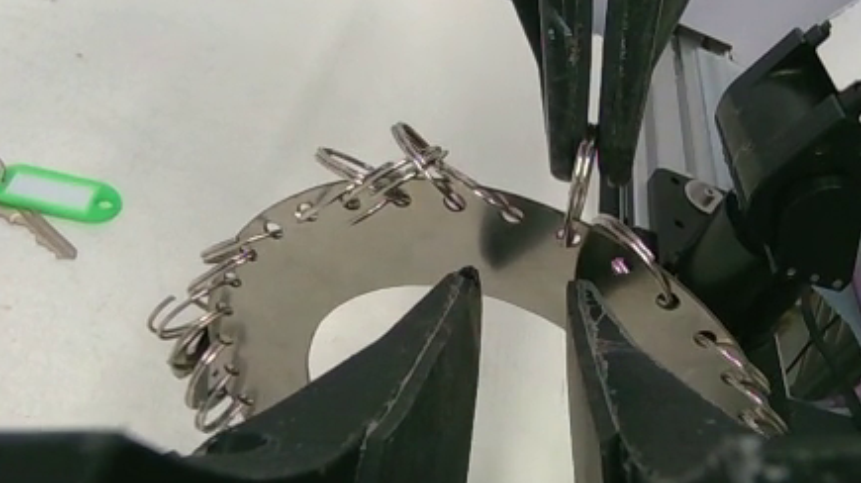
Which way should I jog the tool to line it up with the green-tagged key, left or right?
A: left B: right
A
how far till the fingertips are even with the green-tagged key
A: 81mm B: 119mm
B
